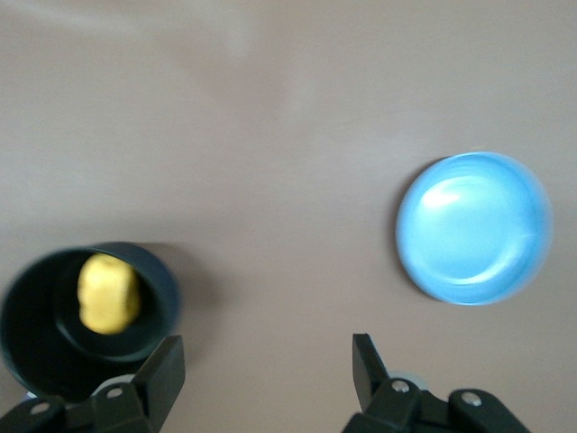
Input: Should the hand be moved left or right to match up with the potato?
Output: Left.
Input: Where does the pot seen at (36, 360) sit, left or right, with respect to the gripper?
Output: Left.
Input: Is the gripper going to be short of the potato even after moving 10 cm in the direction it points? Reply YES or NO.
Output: YES.
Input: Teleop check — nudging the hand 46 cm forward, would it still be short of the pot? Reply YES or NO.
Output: NO.
